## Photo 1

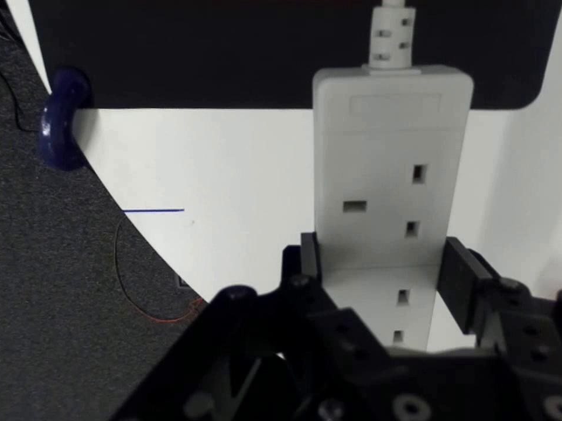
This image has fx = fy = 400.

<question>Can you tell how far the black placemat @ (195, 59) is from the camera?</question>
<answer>35.0 centimeters.</answer>
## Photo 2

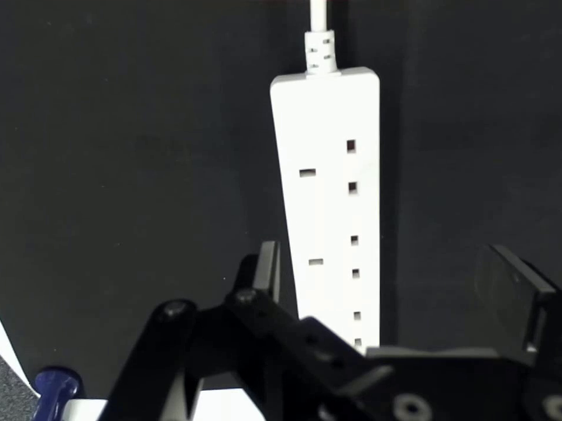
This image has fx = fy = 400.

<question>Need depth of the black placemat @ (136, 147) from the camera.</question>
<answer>21.9 centimeters.</answer>
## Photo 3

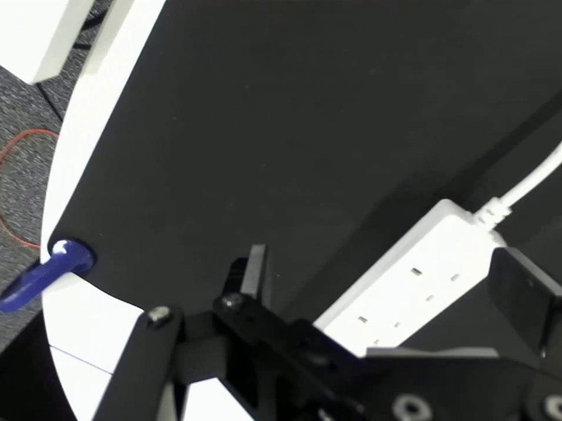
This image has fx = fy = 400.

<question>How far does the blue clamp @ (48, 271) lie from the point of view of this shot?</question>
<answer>30.3 centimeters.</answer>
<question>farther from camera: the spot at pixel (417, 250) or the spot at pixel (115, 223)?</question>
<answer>The spot at pixel (115, 223).</answer>
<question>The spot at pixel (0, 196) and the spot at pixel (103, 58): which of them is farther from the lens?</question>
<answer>The spot at pixel (0, 196).</answer>
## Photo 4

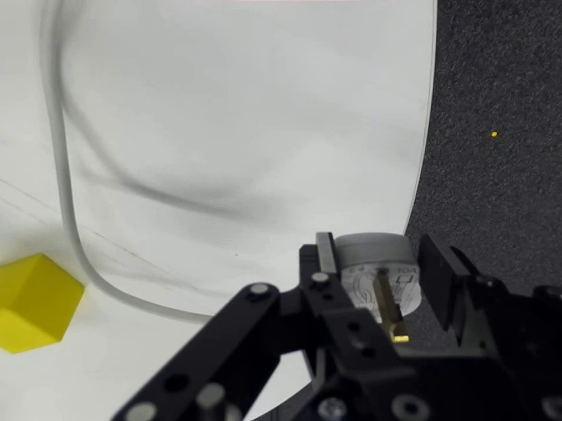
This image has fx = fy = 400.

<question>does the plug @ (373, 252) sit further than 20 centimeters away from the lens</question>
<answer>No.</answer>
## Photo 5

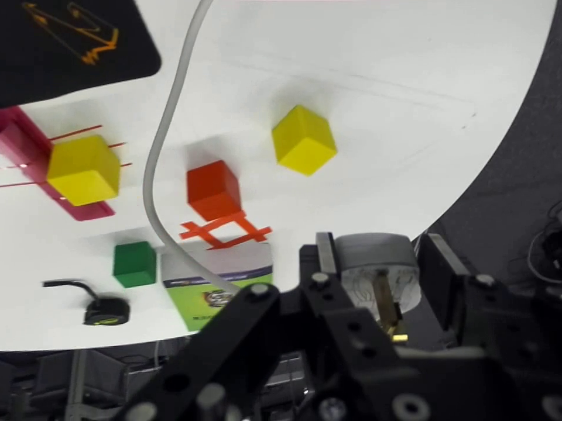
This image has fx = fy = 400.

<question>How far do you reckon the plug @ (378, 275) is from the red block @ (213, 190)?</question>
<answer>34.3 centimeters.</answer>
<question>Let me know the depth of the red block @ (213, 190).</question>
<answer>47.3 centimeters.</answer>
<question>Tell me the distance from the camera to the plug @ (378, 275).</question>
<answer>15.4 centimeters.</answer>
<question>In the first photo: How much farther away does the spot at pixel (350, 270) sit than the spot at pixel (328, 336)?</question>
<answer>6.6 centimeters.</answer>
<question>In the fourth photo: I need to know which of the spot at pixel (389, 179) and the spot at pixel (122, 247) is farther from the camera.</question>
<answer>The spot at pixel (122, 247).</answer>
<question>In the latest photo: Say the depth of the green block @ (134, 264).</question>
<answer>59.8 centimeters.</answer>
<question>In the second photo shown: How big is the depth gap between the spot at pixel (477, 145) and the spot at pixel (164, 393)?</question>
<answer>13.5 centimeters.</answer>
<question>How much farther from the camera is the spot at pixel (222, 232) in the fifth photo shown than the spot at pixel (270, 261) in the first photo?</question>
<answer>19.4 centimeters.</answer>
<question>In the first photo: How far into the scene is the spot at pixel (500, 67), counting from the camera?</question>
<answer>32.8 centimeters.</answer>
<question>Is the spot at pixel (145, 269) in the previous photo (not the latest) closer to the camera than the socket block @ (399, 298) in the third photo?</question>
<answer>No.</answer>
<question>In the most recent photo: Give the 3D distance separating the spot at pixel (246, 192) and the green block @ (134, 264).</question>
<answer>20.4 centimeters.</answer>
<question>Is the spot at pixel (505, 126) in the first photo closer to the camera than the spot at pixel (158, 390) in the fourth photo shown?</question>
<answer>No.</answer>
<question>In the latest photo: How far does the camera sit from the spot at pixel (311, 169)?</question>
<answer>44.6 centimeters.</answer>
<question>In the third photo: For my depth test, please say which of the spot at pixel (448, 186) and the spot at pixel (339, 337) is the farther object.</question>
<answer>The spot at pixel (339, 337).</answer>
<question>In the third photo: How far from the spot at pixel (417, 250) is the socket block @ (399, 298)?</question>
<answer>4.1 centimeters.</answer>
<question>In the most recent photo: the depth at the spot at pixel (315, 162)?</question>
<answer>43.6 centimeters.</answer>
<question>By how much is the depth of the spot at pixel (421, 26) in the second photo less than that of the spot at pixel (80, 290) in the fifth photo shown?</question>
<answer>52.1 centimeters.</answer>
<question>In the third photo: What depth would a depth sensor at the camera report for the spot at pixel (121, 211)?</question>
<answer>28.7 centimeters.</answer>
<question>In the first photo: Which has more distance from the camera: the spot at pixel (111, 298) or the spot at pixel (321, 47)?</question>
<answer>The spot at pixel (111, 298).</answer>
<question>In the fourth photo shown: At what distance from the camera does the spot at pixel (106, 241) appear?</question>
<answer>30.0 centimeters.</answer>
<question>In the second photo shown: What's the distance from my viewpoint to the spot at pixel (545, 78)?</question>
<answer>19.9 centimeters.</answer>
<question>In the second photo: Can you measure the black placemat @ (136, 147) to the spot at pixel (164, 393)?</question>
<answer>16.5 centimeters.</answer>
